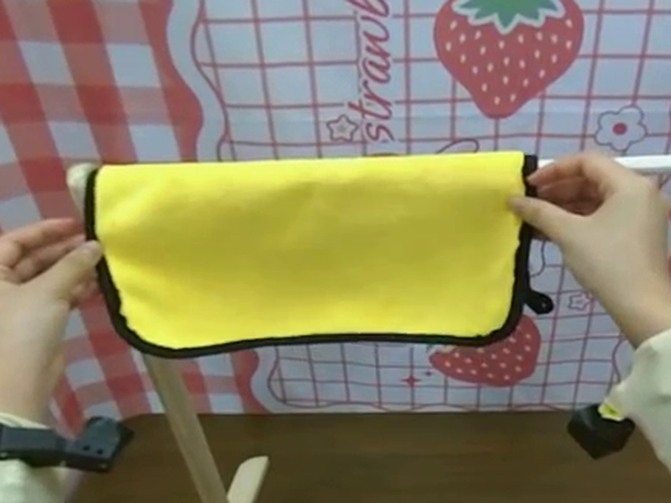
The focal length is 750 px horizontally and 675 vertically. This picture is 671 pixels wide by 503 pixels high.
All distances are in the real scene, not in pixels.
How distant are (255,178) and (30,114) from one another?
0.32 metres

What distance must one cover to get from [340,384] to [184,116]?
1.273ft

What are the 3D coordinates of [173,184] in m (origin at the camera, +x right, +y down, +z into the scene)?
(-0.103, -0.047, 0.513)

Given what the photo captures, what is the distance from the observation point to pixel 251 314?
0.54 m

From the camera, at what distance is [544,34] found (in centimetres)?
64.2

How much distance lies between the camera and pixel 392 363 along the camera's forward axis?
0.86m

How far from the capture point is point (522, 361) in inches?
33.21

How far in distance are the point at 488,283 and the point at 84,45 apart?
1.365ft

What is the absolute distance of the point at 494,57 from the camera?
0.65 metres

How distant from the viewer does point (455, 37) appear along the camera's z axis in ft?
2.10

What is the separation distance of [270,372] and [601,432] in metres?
0.55

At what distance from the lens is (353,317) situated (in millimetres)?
531

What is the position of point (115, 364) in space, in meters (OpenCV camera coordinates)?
(-0.259, 0.151, 0.919)

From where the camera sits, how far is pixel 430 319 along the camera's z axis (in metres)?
0.52

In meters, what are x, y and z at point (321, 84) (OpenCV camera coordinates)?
(-0.010, -0.155, 0.667)

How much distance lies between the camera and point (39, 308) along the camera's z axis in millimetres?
468
